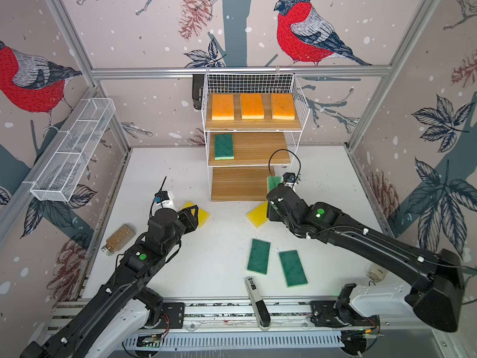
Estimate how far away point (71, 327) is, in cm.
43.5
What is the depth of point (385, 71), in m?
0.936
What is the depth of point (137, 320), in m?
0.600
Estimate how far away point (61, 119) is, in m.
0.820
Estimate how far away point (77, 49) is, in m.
0.858
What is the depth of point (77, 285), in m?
0.860
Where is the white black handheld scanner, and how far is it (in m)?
(263, 318), 0.693 m
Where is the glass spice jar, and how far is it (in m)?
(122, 236), 0.878 m
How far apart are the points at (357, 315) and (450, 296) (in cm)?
30.3
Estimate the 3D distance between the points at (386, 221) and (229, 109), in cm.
83.6
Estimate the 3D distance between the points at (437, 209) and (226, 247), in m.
0.708
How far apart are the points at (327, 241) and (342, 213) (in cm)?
7.3
